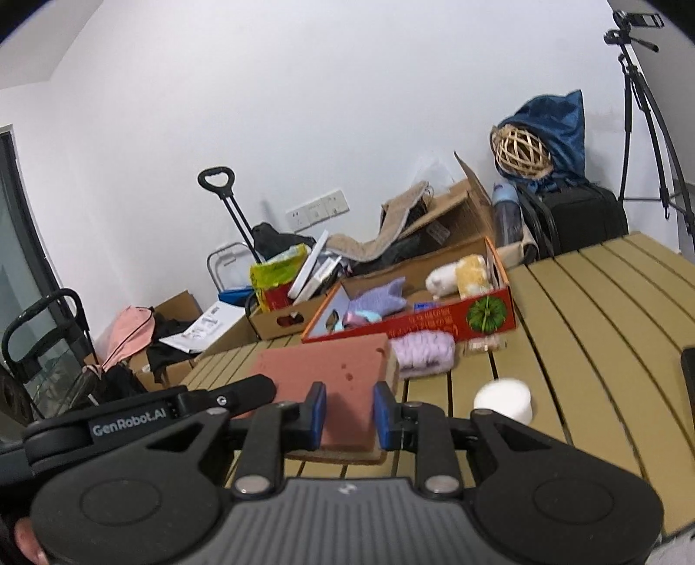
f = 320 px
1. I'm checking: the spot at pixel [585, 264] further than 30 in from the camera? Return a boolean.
false
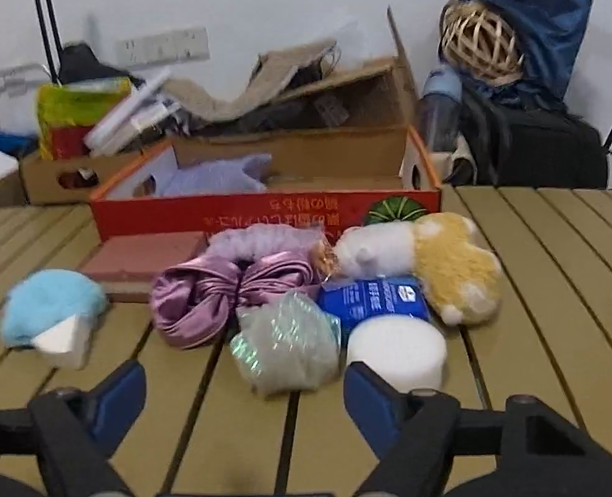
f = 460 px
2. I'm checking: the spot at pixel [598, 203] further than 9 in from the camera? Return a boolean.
true
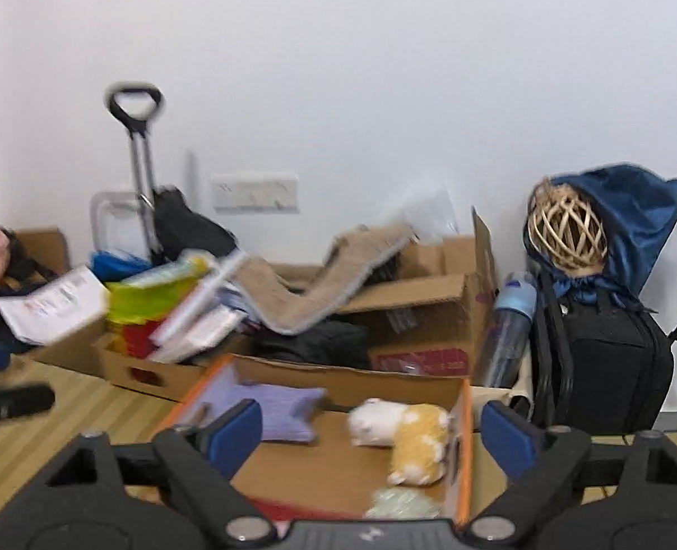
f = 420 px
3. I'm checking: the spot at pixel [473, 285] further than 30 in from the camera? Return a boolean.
false
